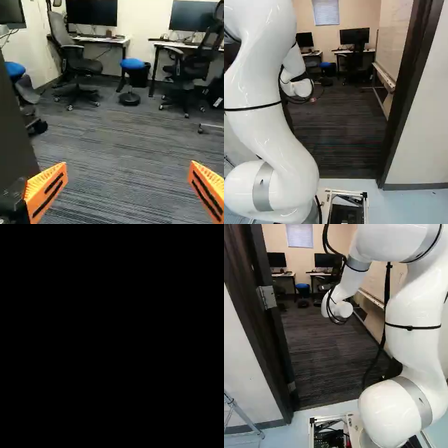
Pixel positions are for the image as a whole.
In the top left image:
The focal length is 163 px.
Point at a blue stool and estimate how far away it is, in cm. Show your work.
Position in the image: (131, 66)
Endpoints: (132, 104), (134, 58)
Size in the image = sqrt((134 - 132)^2 + (104 - 58)^2) = 46 px
Actual size ≈ 60.9 cm
Depth = focal length * actual size / size in the image = 163 * 60.9 / 46 = 215.8 cm
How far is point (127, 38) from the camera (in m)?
2.615
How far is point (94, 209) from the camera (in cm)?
108.7
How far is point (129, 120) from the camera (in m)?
2.042
